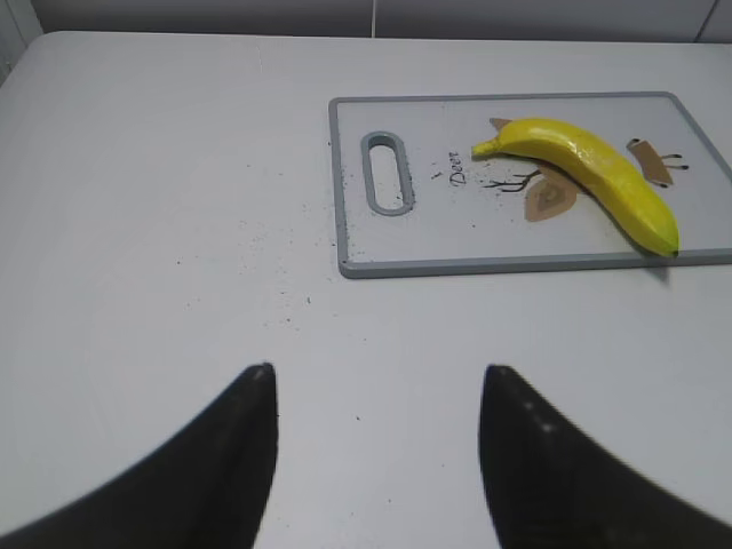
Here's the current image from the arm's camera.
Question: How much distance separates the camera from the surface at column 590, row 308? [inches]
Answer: 16.5 inches.

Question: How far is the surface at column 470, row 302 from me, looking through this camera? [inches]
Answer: 16.4 inches.

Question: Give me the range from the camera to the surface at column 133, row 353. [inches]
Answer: 14.8 inches.

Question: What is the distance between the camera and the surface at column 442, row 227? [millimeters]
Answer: 459 millimeters.

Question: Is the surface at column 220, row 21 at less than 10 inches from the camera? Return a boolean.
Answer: False

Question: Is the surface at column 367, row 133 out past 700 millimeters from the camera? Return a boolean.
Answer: False

